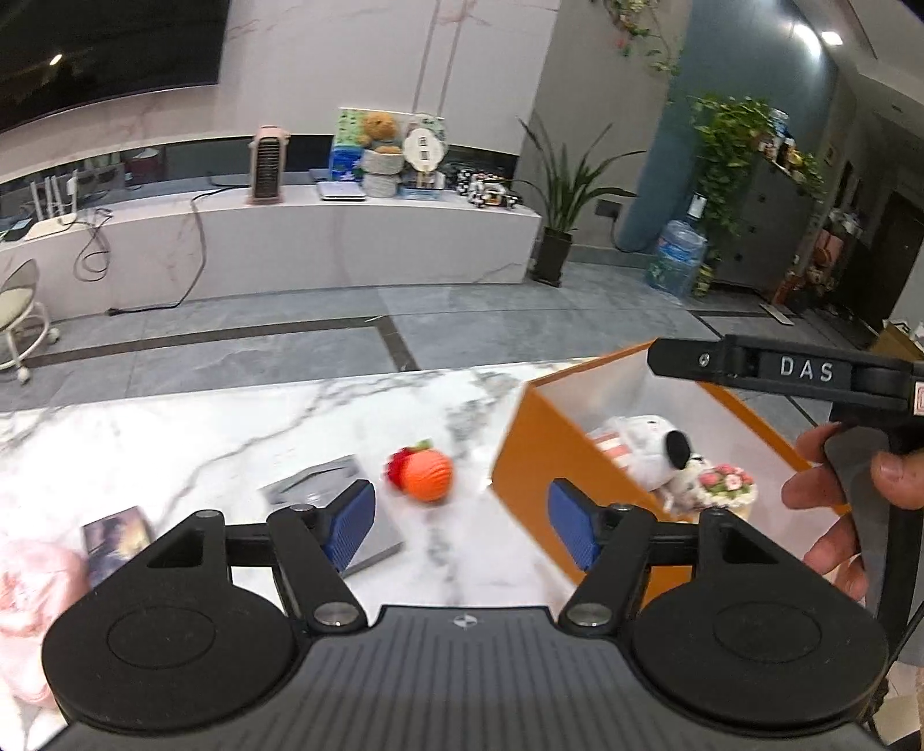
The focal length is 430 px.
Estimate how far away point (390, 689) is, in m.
0.046
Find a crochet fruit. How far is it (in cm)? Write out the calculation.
Pixel: (426, 475)
Edges: (392, 454), (449, 490)
Apparent size = √((449 - 392)² + (490 - 454)²) = 67 px
True size ≈ 5.4 cm
Distance from the camera = focal length · true size / apparent size = 430 · 5.4 / 67 = 34.7 cm
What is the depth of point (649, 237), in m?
2.233
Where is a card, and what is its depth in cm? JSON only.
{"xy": [116, 543], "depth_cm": 21.7}
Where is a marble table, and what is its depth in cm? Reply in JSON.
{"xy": [174, 439], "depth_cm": 33.0}
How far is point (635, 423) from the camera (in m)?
0.380
